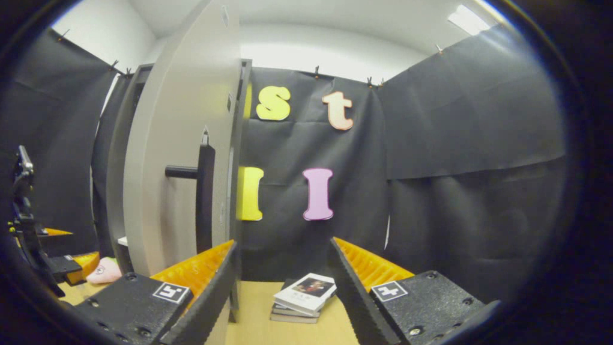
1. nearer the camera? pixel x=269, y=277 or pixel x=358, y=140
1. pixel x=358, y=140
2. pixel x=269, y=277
2. pixel x=269, y=277
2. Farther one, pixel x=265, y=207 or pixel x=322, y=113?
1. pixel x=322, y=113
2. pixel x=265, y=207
1. pixel x=322, y=113
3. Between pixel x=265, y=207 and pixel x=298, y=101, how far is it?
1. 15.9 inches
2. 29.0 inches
2. 29.0 inches
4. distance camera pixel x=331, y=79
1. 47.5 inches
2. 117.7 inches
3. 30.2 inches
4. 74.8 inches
1. 47.5 inches
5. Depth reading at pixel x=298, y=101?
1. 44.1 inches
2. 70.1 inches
1. 44.1 inches
